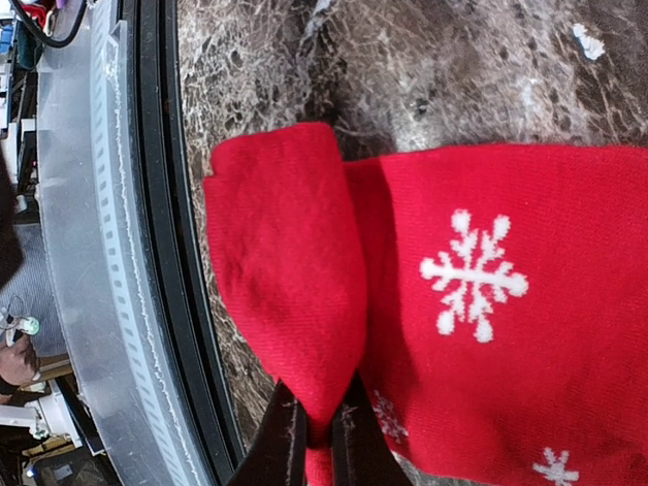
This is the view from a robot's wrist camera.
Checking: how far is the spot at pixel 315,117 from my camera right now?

91 mm

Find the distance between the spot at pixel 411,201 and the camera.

70 mm

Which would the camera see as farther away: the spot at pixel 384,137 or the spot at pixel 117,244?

the spot at pixel 117,244

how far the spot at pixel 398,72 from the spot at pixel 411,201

31 mm

